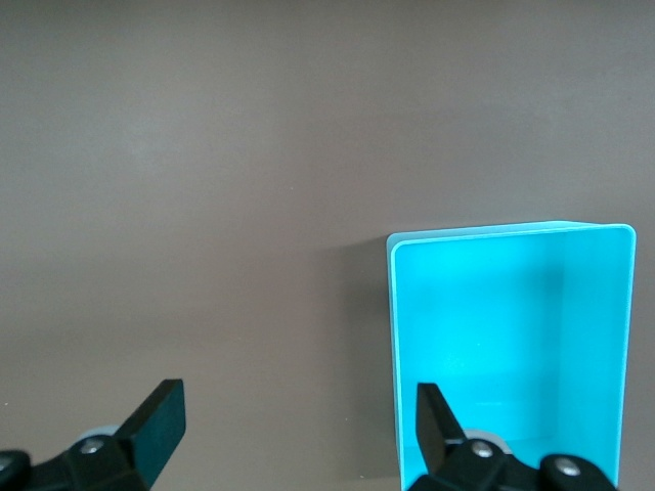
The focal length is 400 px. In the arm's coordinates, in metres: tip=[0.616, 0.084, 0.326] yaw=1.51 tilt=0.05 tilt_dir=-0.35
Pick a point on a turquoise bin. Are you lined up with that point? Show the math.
Turquoise bin: at (510, 314)
Where the gripper would land: (322, 251)
Gap right in the picture: about 0.241 m
Gap up in the picture: about -0.086 m
Picture right, in the arm's axes = (cos(yaw), sin(yaw)) = (cos(1.51), sin(1.51)) = (0.061, 0.998)
Picture up, in the arm's axes = (-sin(yaw), cos(yaw)) = (-0.998, 0.061)
Move = gap right * picture right + gap up * picture up = 0.241 * (0.061, 0.998) + (-0.086) * (-0.998, 0.061) = (0.101, 0.235) m
New position = tip + move = (0.616, 0.084) + (0.101, 0.235) = (0.717, 0.319) m
Length of the move = sqrt(0.101^2 + 0.235^2) = 0.256 m
Lined up (within 0.02 m)? 0.256 >= 0.02, so no
